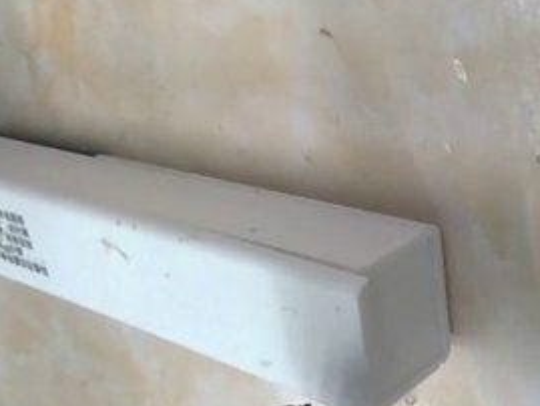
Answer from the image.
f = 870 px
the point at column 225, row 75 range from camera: 18.2 cm
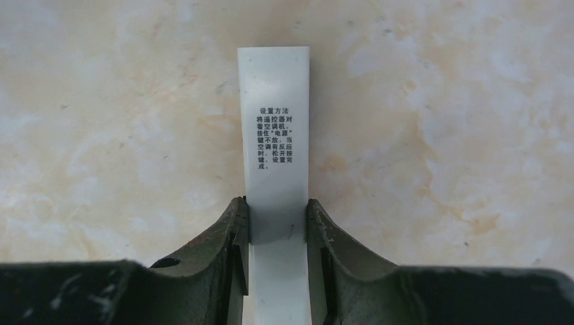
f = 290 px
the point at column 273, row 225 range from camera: 14.0 cm
